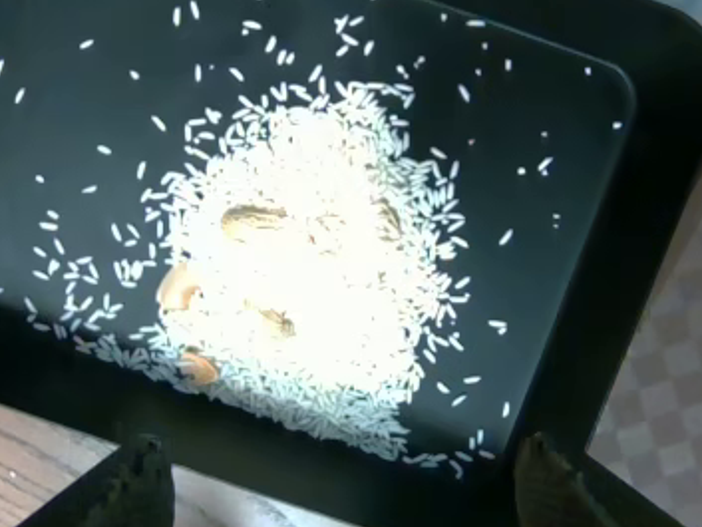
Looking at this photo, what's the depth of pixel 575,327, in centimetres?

23.6 centimetres

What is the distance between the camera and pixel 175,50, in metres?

0.230 metres

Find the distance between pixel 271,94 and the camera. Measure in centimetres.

23.1 centimetres

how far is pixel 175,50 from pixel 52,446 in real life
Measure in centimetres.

16.1 centimetres

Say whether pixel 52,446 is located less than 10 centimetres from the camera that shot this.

no

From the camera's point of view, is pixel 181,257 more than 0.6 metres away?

no

